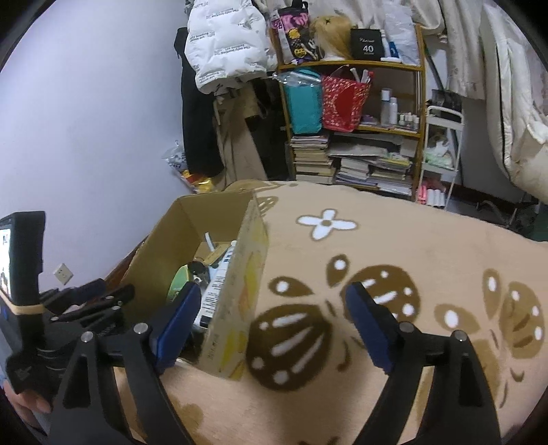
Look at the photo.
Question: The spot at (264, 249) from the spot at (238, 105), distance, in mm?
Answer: Around 889 mm

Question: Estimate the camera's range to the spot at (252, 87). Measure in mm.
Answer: Around 940 mm

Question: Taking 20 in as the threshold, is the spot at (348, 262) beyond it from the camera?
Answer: No

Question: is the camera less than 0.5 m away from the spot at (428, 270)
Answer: Yes

